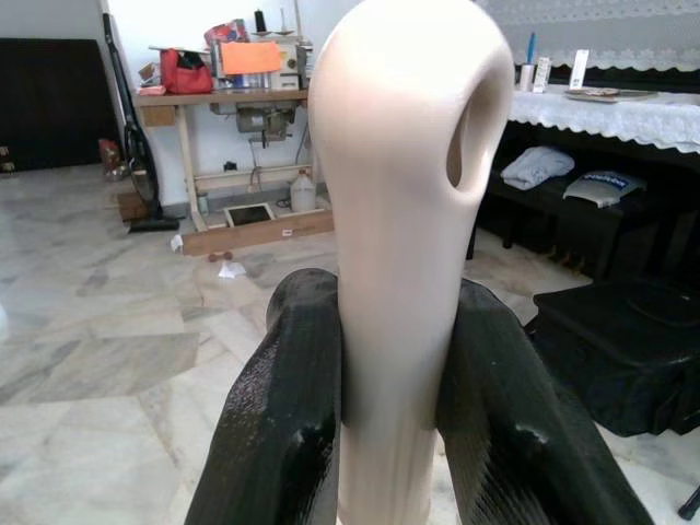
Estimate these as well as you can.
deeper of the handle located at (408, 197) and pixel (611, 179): pixel (611, 179)
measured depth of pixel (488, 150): 0.07 metres
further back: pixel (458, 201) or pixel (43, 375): pixel (43, 375)
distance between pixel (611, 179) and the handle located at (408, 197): 1.65 metres
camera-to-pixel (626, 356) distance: 1.02 metres
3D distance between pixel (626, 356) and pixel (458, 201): 1.16 metres
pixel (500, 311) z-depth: 0.08 metres
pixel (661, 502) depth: 0.96 metres
